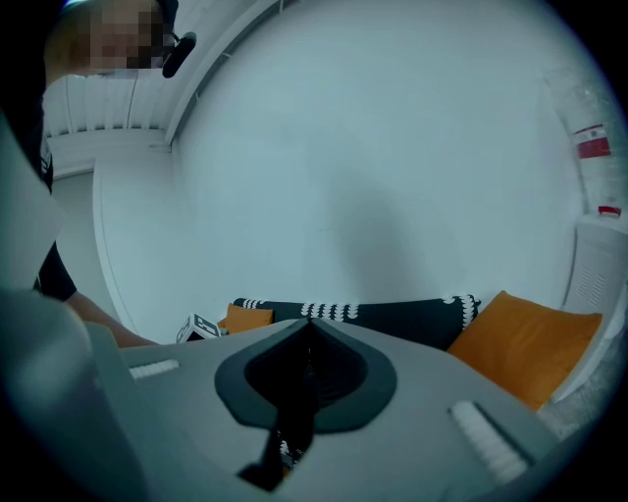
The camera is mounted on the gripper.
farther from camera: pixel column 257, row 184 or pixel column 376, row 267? pixel column 257, row 184
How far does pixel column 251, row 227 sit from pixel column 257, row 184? 29.6 centimeters
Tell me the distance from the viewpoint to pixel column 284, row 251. 89.4 centimeters
